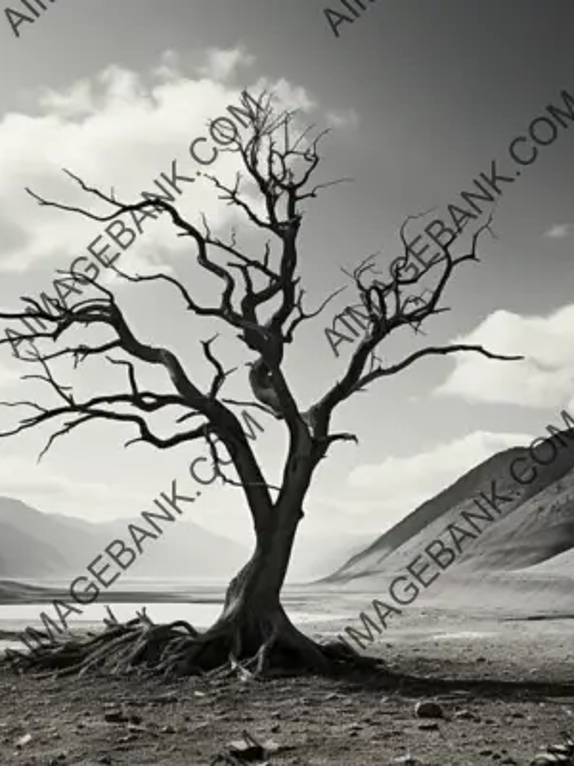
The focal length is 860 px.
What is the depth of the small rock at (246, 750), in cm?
853.5
